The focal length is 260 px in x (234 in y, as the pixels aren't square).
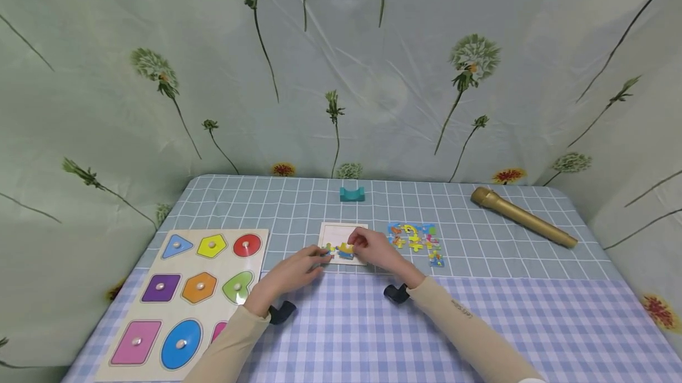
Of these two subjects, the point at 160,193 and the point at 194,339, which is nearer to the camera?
the point at 194,339

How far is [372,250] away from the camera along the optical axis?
480 millimetres

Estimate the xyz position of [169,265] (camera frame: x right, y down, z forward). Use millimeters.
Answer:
(-353, 169, 544)

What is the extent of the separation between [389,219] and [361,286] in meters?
0.189

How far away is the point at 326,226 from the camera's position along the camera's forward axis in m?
0.614

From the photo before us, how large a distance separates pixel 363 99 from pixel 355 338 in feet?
1.683

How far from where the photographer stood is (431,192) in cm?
68.4

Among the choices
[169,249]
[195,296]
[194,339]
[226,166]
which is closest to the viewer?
[194,339]

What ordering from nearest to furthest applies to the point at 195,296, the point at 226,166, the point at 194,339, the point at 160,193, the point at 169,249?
the point at 194,339, the point at 195,296, the point at 169,249, the point at 160,193, the point at 226,166

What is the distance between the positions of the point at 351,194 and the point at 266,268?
271 millimetres

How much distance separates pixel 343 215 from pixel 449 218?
258mm

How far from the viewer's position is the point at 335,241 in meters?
0.582

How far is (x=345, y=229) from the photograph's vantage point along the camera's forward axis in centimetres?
60.6

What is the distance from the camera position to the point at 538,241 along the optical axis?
0.571 meters

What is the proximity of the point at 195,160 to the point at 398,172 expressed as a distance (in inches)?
21.80

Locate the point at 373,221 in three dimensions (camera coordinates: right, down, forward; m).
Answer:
(0.079, 0.080, 0.618)

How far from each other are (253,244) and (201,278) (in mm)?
116

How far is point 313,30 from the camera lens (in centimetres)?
44.8

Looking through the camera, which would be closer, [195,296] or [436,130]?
[195,296]

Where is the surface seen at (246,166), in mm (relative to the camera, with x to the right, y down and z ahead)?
(-270, -80, 752)

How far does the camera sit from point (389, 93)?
0.545m

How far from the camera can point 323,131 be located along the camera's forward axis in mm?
614

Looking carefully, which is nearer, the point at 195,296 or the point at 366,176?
the point at 195,296
